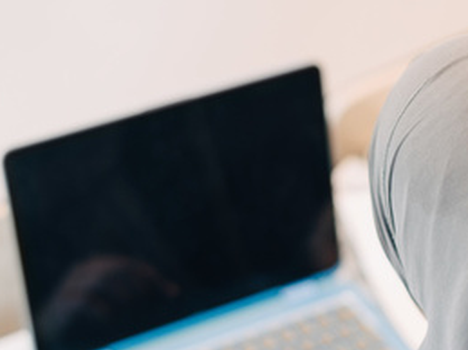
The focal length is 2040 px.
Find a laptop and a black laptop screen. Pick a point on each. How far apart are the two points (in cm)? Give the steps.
Laptop: pixel (196, 291), depth ≈ 168.9 cm
Black laptop screen: pixel (172, 211), depth ≈ 165.5 cm
Difference across the image ≈ 6.8 cm
Depth difference = 168.9 - 165.5 = 3.4 cm
Total distance = sqrt(difference across the image^2 + depth difference^2) = sqrt(6.8^2 + 3.4^2) = 7.6 cm
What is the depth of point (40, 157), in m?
1.582
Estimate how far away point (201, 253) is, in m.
1.681
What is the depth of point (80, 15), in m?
2.528
